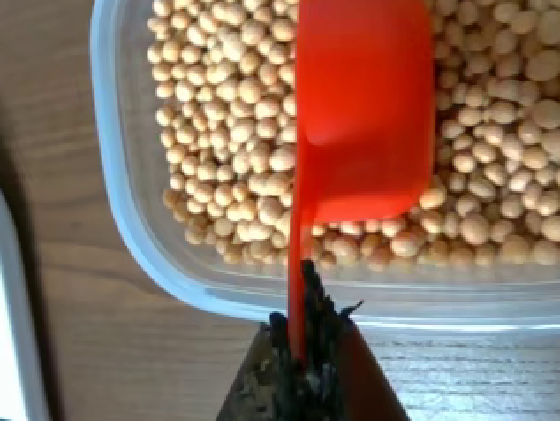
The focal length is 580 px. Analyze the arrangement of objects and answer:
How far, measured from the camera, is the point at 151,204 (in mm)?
176

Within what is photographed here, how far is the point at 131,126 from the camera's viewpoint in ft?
0.574

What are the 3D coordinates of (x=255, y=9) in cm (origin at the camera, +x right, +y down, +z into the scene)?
(-0.7, -5.9, 16.6)

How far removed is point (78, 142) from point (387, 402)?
24.5 centimetres

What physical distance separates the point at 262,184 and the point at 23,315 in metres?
0.191

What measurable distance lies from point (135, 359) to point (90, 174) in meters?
0.093

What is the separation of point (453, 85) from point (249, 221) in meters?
0.070

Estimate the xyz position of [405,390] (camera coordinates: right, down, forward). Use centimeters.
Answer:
(4.8, 6.7, 22.1)

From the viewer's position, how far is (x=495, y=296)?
13.1cm

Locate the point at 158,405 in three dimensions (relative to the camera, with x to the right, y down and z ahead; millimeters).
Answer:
(-58, 93, 284)

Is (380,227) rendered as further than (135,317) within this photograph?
No

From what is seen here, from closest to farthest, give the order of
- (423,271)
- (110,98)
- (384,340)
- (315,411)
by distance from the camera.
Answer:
(315,411), (423,271), (110,98), (384,340)

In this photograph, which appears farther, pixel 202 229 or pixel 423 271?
pixel 202 229

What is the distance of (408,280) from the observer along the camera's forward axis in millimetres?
147

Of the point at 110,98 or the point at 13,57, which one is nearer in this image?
the point at 110,98

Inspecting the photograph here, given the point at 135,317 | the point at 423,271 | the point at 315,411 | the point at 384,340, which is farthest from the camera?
the point at 135,317

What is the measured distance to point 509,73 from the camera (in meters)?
0.139

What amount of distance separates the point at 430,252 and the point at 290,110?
0.055m

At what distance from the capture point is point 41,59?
282 millimetres

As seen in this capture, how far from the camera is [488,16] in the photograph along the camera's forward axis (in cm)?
13.9

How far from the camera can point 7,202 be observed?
1.021 feet

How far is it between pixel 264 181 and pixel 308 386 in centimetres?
9.8

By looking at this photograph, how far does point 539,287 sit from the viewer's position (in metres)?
0.130
